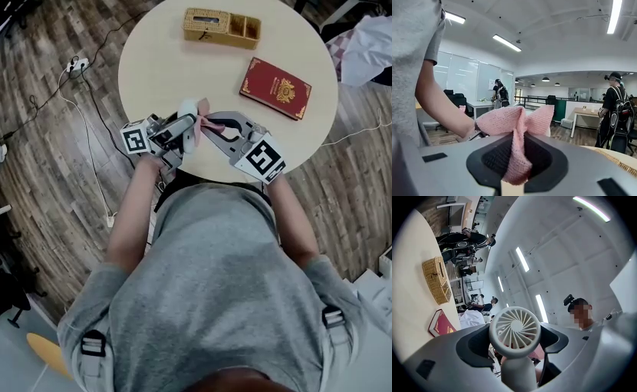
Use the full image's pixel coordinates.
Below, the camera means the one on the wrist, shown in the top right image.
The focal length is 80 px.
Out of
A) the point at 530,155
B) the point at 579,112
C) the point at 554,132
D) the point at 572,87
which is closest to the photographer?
the point at 530,155

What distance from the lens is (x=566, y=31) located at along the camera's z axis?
83.78 inches

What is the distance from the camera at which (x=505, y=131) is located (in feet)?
0.348

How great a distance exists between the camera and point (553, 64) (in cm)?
318.6

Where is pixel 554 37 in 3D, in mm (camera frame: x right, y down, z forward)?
(1695, -2597, 2666)

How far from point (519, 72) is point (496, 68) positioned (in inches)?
55.41

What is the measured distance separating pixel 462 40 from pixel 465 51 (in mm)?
479

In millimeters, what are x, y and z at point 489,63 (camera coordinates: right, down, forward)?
(-1153, -1559, 3440)

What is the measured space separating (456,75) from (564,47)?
4497 millimetres

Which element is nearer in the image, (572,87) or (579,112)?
(579,112)

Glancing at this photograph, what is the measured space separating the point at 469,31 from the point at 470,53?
3.123 feet

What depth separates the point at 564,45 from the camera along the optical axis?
266.5 centimetres

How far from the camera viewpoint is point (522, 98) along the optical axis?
15.429 ft

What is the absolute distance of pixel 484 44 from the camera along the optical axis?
312.0cm

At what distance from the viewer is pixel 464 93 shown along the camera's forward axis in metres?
2.873

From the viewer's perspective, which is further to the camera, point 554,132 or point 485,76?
point 485,76

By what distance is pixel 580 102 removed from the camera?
2382 mm
